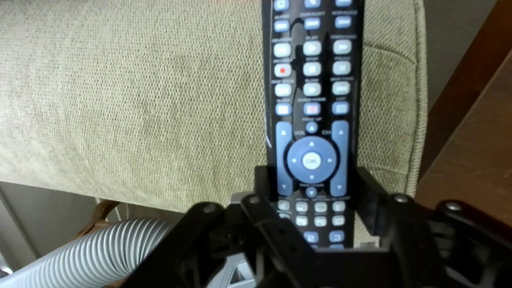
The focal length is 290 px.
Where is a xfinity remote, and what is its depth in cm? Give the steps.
Position in the image: (312, 27)
Endpoints: (266, 124), (357, 124)
Size in the image = 357 - 266 = 91 px
Real size ≈ 4.8 cm
Distance = focal length · real size / size in the image = 290 · 4.8 / 91 = 15.3 cm
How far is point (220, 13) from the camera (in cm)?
28.9
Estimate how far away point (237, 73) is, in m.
0.263
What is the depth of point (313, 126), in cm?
15.3
